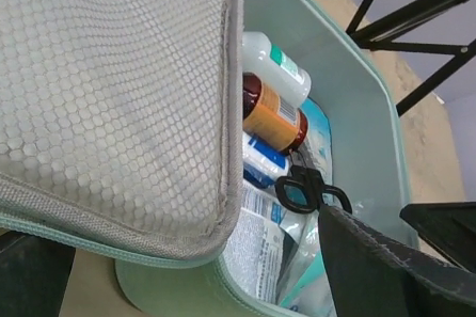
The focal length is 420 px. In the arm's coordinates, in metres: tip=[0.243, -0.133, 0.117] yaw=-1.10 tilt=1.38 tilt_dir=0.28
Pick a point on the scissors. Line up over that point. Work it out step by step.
Scissors: at (301, 191)
Spot straight below the gripper: (196, 218)
Gap right in the image ≈ 0.153 m
Gap up in the image ≈ 0.066 m
Image right, in the arm's axes = (cos(yaw), sin(yaw)) = (cos(-1.10), sin(-1.10)) = (0.454, -0.891)
Image up, in the arm's axes = (-sin(yaw), cos(yaw)) = (0.891, 0.454)
Move = gap right × image right + gap up × image up = 0.153 × (0.454, -0.891) + 0.066 × (0.891, 0.454) = (0.128, -0.106) m
New position = tip + move = (0.243, -0.133) + (0.128, -0.106) = (0.371, -0.239) m
Length of the move = √(0.128² + (-0.106)²) = 0.166 m
Lined up to begin with (within 0.02 m)? 0.166 ≥ 0.02, so no
